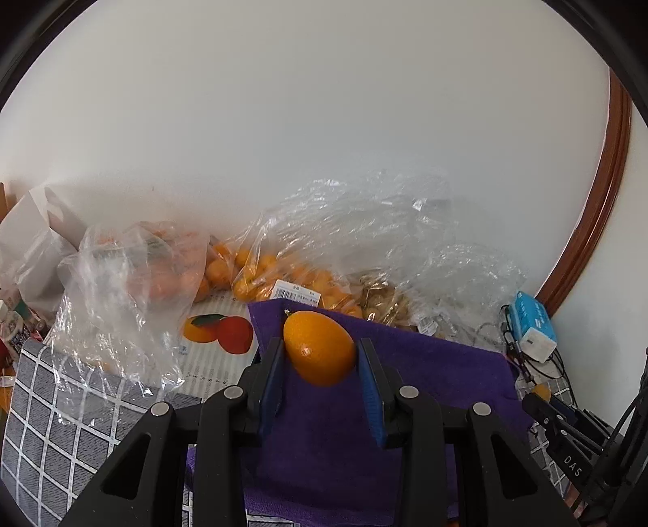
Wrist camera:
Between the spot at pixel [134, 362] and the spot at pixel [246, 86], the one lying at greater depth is the spot at pixel [246, 86].
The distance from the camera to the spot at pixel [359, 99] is 25.0 centimetres.
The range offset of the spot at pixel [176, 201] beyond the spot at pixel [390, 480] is 14.7 centimetres.
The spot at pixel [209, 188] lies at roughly 30.9 centimetres from the camera.
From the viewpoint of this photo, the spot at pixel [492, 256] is 30.6 centimetres away.
